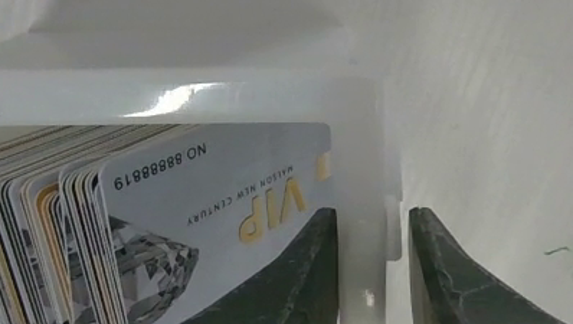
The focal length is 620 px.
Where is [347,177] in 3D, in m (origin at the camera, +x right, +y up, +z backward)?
(0.012, -0.003, -0.123)

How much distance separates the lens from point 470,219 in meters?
0.211

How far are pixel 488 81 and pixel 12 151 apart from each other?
0.133 m

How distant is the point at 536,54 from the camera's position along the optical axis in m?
0.184

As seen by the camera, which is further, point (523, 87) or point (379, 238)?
point (523, 87)

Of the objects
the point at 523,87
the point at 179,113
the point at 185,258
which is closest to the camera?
the point at 179,113

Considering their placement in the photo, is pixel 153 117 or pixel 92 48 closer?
pixel 153 117

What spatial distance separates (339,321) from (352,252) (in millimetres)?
17

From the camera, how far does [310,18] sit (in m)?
0.189

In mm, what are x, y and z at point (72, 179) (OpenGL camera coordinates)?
(-43, -3, -134)

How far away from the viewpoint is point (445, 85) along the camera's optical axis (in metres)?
0.192

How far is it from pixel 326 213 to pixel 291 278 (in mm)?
40

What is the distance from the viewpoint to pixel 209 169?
14.9cm

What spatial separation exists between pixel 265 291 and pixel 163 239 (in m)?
0.056

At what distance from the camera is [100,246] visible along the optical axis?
13.9 centimetres

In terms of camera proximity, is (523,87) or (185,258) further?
(523,87)

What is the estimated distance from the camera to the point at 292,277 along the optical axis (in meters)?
0.099

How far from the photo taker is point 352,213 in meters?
0.127

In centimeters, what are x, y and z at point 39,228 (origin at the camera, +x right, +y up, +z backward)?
(-5.0, -1.4, -13.8)

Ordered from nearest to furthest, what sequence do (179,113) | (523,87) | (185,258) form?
(179,113) → (185,258) → (523,87)

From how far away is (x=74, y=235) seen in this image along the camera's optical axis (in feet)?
0.452

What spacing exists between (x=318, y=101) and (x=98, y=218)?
5.4 centimetres
